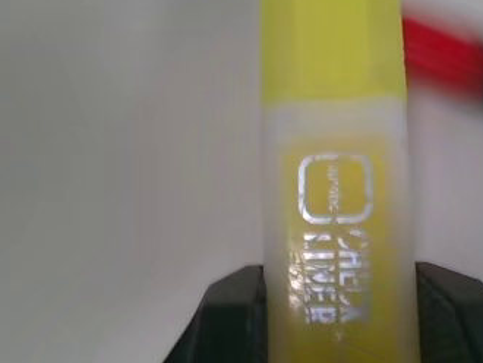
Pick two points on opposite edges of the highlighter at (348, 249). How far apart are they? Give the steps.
True size ~ 2.2 cm
Endpoints: (265, 251), (410, 249)
Size in the image = sqrt((410 - 265)**2 + (251 - 249)**2) = 145 px
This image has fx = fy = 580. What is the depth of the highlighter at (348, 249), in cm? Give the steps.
Distance = focal length * true size / size in the image = 580 * 2.2 / 145 = 8.8 cm
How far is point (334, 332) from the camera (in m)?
0.09
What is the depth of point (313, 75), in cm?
9.2
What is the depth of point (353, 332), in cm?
8.6
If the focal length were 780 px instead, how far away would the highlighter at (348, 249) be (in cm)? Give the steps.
Distance = focal length * true size / size in the image = 780 * 2.2 / 145 = 11.8 cm
